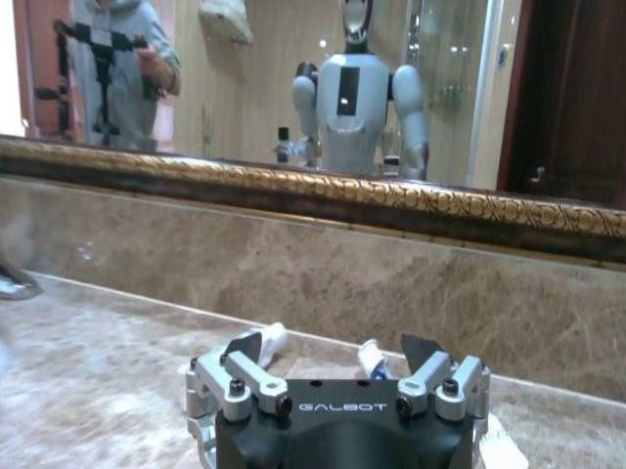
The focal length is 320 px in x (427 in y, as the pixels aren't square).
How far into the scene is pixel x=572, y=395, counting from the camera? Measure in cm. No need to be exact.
40 cm

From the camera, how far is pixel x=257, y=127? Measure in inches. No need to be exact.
114 in

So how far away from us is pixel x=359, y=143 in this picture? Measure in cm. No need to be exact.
123 cm

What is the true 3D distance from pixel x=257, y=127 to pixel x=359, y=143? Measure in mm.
1871 mm

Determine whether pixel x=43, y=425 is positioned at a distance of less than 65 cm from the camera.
yes

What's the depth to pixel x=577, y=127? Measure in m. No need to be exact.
1.10 m

